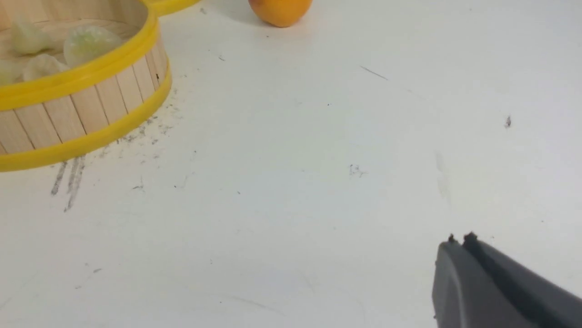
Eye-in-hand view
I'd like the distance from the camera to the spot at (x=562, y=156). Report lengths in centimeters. The spot at (x=562, y=156) sits about 32.9 cm away.
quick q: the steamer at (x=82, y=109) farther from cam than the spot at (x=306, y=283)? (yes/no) yes
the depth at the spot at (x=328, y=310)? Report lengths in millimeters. It's roughly 235 mm from the lens.
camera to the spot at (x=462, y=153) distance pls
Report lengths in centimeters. Roughly 33.3 cm.
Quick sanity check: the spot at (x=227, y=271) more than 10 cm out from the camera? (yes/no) yes
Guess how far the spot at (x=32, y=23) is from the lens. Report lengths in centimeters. Around 40.7 cm.
